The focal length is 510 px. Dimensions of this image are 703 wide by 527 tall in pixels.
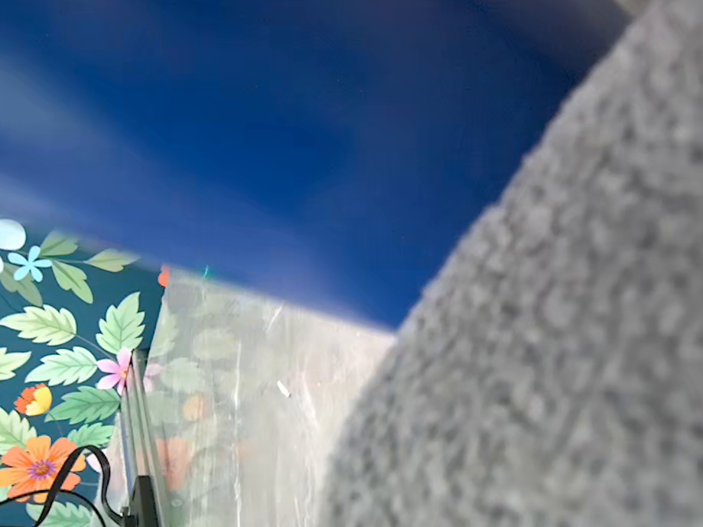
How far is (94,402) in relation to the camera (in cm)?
69.0

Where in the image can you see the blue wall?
(214, 53)

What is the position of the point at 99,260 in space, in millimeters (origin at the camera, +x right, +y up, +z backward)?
(-286, 1, -639)

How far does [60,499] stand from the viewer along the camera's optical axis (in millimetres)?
713

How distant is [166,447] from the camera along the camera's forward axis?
1.510 ft

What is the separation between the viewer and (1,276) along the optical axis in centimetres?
60.9

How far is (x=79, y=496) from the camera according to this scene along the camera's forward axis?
2.213 feet

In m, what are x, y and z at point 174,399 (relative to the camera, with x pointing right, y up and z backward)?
(-0.151, -0.113, -0.468)

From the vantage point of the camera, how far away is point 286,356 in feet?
0.93

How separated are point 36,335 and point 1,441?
0.450 ft

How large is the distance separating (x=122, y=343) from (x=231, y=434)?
403 mm

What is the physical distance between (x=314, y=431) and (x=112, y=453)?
536 mm

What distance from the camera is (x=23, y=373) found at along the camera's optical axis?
2.124ft

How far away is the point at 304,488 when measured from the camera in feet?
0.78
